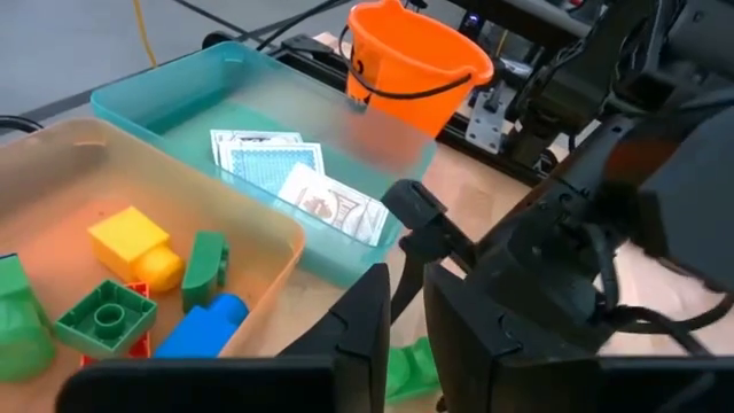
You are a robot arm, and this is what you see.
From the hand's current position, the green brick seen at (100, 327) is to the left.
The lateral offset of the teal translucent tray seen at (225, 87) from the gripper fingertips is 17.5 cm left.
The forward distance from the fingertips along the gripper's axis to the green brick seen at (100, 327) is 5.9 cm.
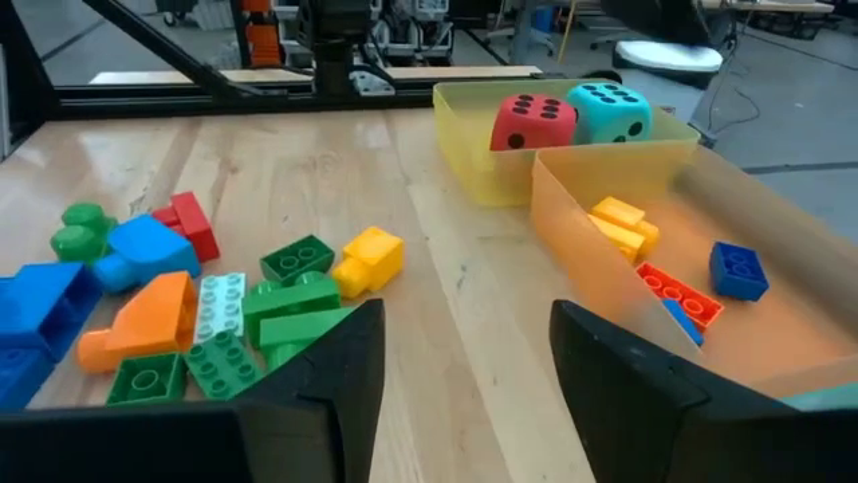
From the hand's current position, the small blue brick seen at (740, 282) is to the right.
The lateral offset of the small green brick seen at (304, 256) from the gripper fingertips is 11.1 cm left.
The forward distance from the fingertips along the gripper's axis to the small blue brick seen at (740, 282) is 21.8 cm.
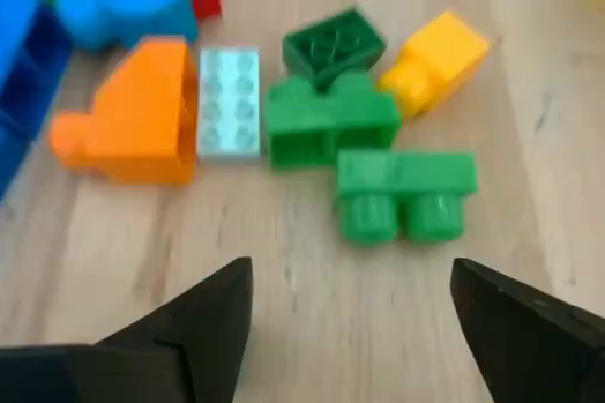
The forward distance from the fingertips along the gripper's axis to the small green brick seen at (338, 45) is 12.0 cm.
